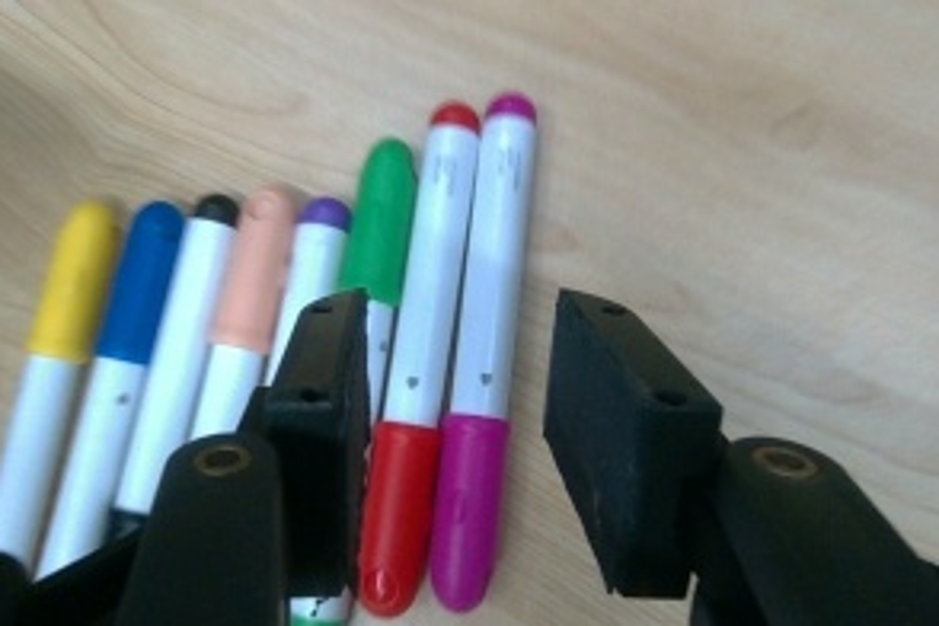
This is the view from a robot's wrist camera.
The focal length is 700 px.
**I'm wondering how far the magenta marker @ 474,426 is from the blue-capped marker @ 75,534. (in cm) Reply in plain English.**
The actual distance between the blue-capped marker @ 75,534 and the magenta marker @ 474,426 is close to 11.0 cm.

**What is the maximum extent of the magenta marker @ 474,426 in cm? Reply in plain English.**
In real life, the magenta marker @ 474,426 is about 13.5 cm long.

**Ignore everything else; how wide is the magenta marker @ 474,426 in cm? Reply in plain English.**
The true width of the magenta marker @ 474,426 is 1.4 cm.

